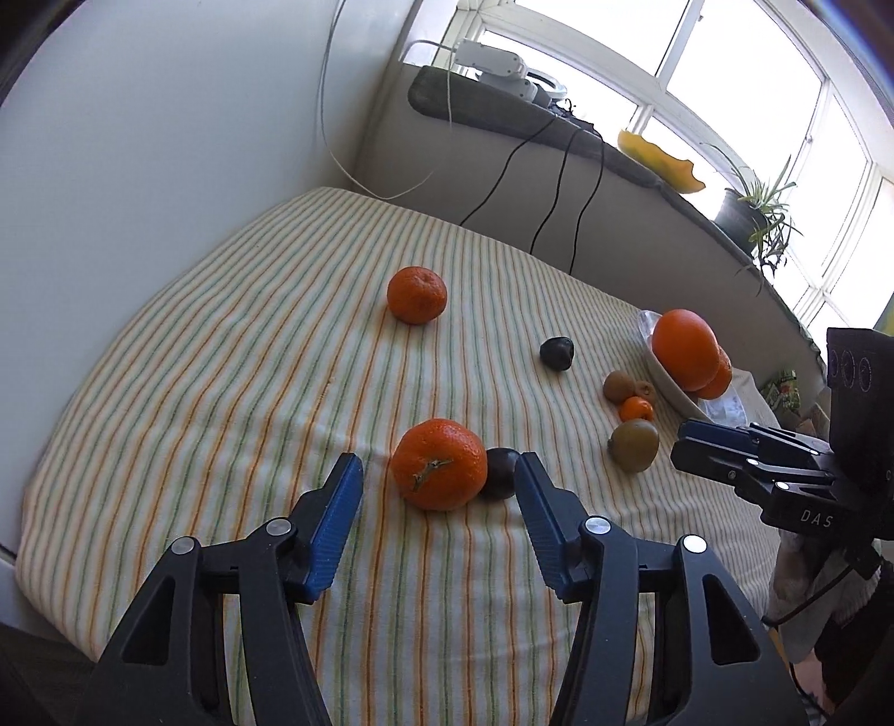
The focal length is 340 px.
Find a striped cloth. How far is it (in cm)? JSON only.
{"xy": [252, 363], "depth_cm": 15.7}
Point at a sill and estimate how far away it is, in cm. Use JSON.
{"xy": [559, 134], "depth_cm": 40.8}
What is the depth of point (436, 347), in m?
0.218
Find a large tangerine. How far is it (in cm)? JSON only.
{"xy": [439, 464], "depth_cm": 12.3}
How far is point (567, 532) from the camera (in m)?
0.073
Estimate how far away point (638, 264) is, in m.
0.541
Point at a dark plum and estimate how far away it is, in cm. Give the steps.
Pixel: (500, 473)
Edge pixels: (495, 500), (505, 447)
Size in the image = √((505 − 495)² + (500 − 447)²) = 54 px
Actual size ≈ 2.4 cm
Depth = focal length × actual size / size in the image = 340 × 2.4 / 54 = 15.1 cm
